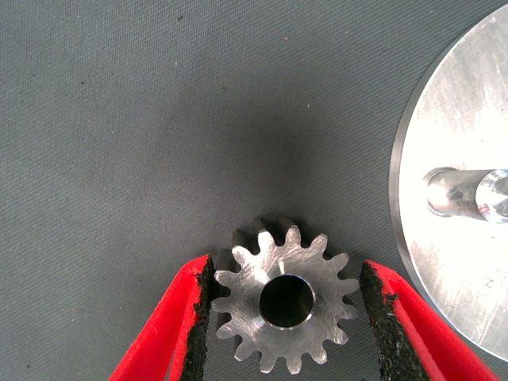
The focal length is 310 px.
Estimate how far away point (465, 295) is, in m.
0.11
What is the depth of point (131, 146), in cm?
10.3
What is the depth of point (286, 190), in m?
0.11
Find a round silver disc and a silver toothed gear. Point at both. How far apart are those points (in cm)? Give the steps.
Round silver disc: pixel (454, 123), depth ≈ 10.4 cm
Silver toothed gear: pixel (286, 307), depth ≈ 8.6 cm
Offset across the image ≈ 8.1 cm
Depth offset = 10.4 − 8.6 = 1.8 cm
Straight-line distance = √(offset across the image² + depth offset²) = √(8.1² + 1.8²) = 8.3 cm
